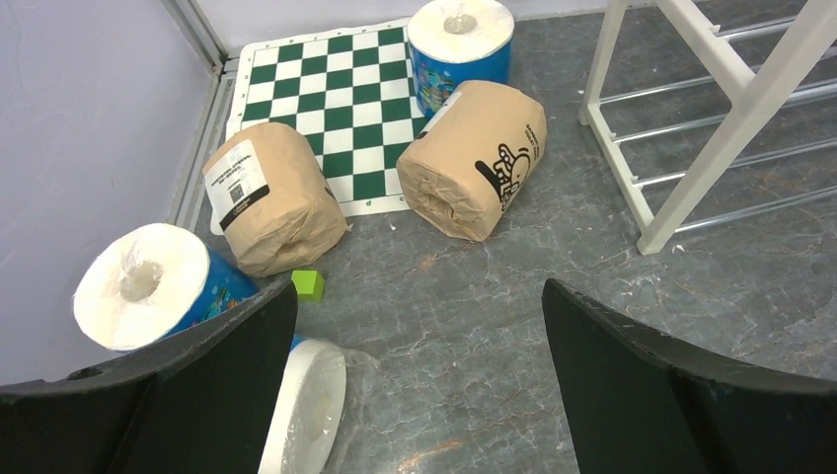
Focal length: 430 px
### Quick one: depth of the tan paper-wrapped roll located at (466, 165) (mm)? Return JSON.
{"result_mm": 363}

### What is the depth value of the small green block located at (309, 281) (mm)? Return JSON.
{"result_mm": 410}

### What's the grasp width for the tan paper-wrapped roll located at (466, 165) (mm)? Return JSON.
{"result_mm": 102}

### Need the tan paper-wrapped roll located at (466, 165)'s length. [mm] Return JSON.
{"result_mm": 149}

